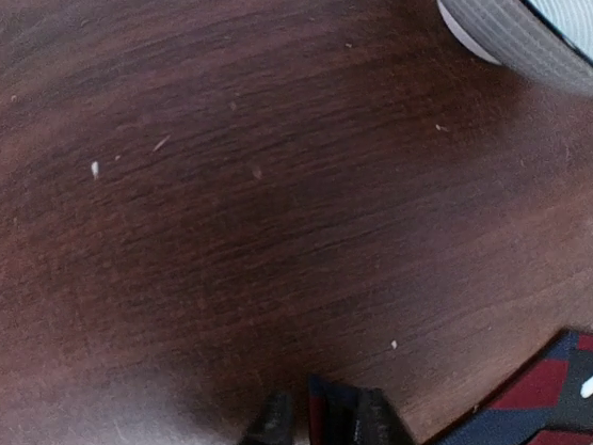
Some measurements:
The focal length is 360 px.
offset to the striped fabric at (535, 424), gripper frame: 9.1 cm to the right, 4.3 cm down and 0.9 cm forward.
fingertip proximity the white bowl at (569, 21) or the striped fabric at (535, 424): The striped fabric.
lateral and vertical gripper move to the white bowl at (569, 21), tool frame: 10.6 cm to the right and 11.6 cm up.
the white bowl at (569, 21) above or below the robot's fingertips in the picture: Above.
